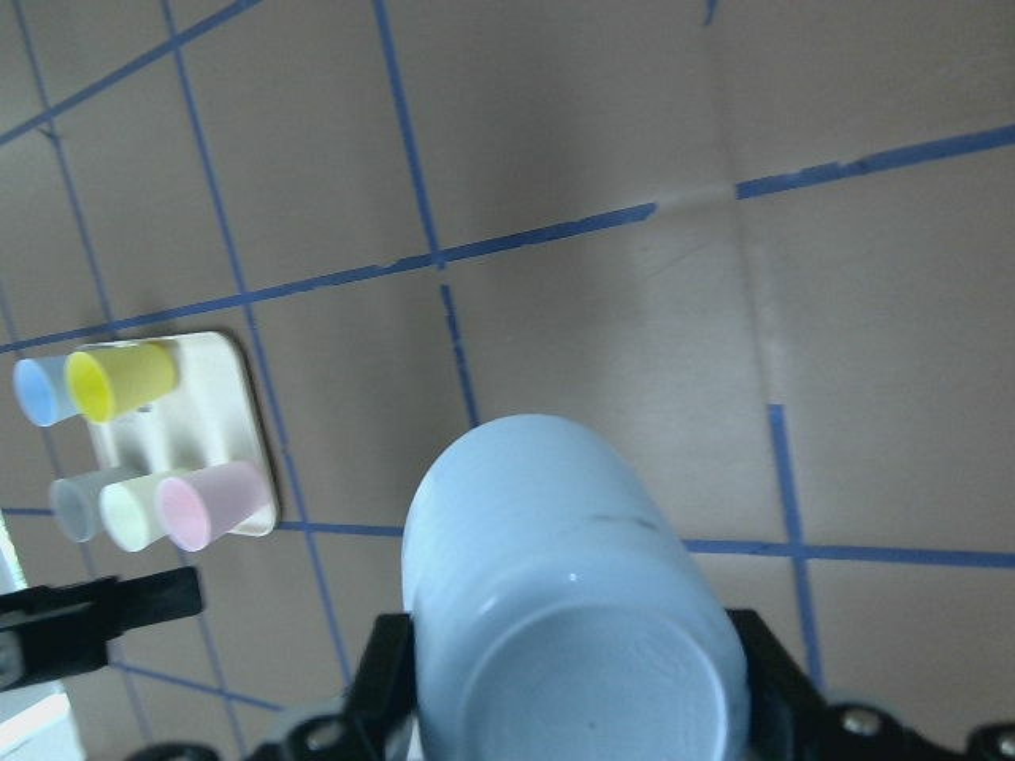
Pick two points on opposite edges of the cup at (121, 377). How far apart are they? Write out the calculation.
Actual size ≈ 6.6 cm
Edges: (111, 346), (132, 408)
Size in pixels = √((132 − 111)² + (408 − 346)²) = 65 px
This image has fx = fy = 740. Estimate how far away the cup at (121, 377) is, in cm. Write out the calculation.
Depth = focal length × actual size / size in pixels = 740 × 6.6 / 65 = 75.1 cm
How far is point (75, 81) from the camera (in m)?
0.769
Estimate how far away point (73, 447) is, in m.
0.964
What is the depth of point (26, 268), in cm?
91.0
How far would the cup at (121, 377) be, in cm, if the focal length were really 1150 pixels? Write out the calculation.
Depth = focal length × actual size / size in pixels = 1150 × 6.6 / 65 = 116.8 cm
